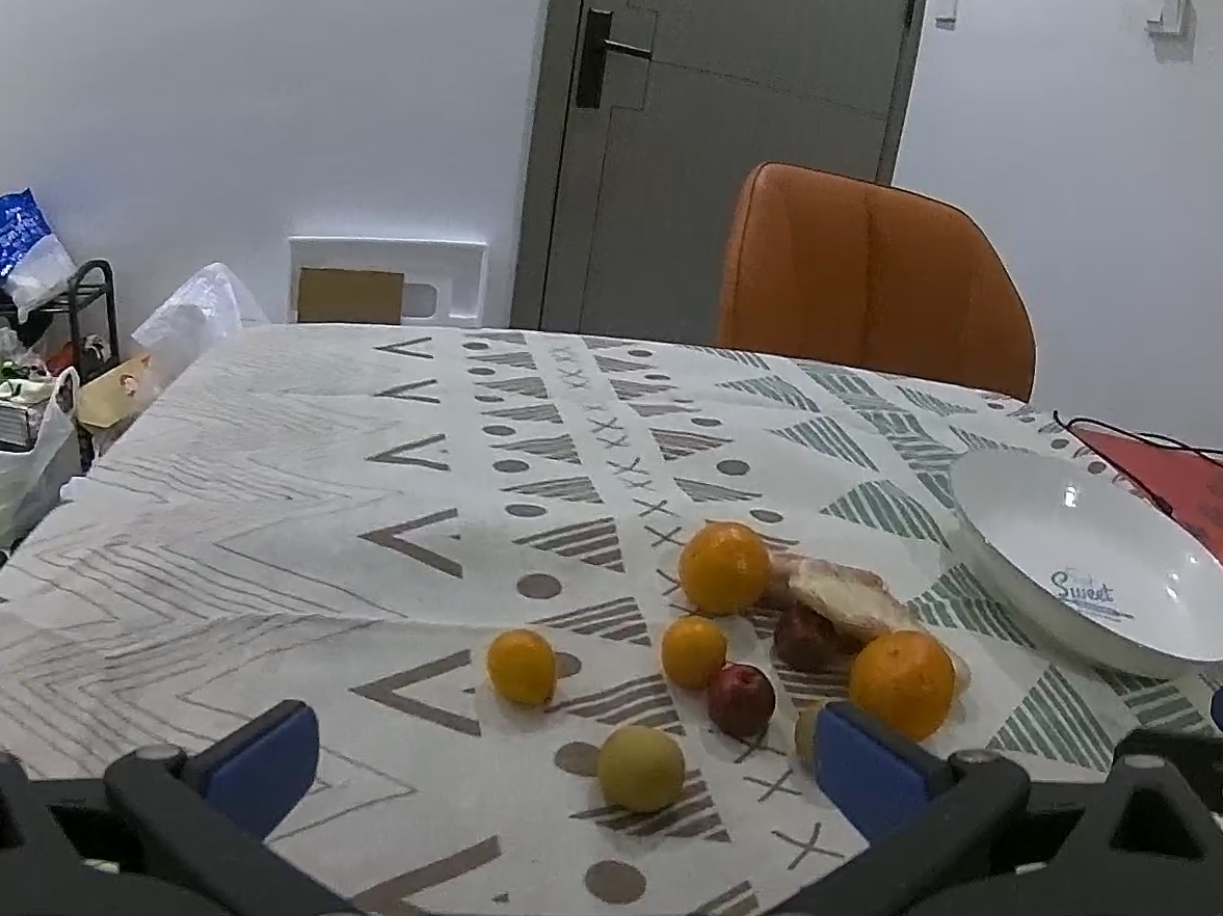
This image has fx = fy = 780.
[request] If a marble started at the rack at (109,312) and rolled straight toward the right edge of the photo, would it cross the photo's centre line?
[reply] yes
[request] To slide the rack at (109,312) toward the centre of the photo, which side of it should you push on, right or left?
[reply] left
